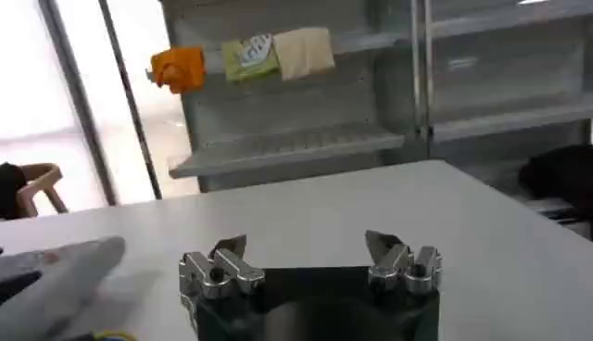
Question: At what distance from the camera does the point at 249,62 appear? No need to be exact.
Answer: roughly 42 inches

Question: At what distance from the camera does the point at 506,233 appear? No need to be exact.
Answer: roughly 14 inches

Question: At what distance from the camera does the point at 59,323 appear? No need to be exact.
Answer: roughly 12 inches

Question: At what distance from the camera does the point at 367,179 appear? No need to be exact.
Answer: roughly 23 inches

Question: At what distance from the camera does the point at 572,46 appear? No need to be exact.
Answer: roughly 55 inches

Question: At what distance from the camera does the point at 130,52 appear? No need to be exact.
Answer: roughly 63 inches

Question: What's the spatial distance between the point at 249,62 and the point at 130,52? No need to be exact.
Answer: roughly 37 inches

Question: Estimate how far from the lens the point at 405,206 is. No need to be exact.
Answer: roughly 18 inches

